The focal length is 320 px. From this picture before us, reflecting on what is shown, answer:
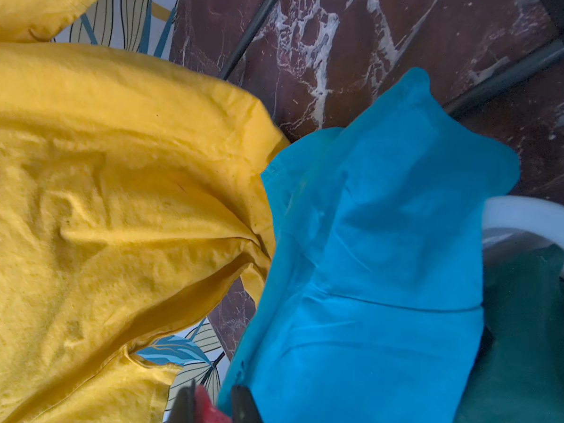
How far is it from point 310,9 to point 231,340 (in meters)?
0.574

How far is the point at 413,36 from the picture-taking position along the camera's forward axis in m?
0.282

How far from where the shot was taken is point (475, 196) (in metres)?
0.181

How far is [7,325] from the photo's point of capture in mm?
246

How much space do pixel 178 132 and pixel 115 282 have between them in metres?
0.182

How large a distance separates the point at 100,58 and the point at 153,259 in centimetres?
21.7

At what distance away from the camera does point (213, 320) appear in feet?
2.320

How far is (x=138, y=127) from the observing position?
331 millimetres

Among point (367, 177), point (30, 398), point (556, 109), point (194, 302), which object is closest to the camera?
point (367, 177)

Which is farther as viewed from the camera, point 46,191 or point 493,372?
point 46,191

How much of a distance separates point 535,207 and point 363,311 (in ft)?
0.272

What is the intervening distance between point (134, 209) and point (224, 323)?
0.414 metres

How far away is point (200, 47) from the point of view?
1.552 feet

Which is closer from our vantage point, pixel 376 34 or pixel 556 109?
pixel 556 109

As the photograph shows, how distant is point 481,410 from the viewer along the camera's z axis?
0.209m

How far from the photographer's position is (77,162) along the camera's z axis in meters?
0.286

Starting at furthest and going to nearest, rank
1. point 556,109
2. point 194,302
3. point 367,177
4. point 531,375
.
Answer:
point 194,302, point 556,109, point 531,375, point 367,177

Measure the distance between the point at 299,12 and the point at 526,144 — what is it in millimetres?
224

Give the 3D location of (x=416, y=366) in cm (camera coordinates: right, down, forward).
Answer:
(6.5, 7.3, 17.7)

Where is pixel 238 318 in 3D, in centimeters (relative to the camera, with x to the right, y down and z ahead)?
(-8.9, 19.8, 61.9)

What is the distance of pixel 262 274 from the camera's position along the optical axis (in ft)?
1.582

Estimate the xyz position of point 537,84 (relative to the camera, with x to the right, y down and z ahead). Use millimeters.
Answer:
(156, -74, 243)

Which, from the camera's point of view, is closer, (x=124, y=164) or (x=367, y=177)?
(x=367, y=177)
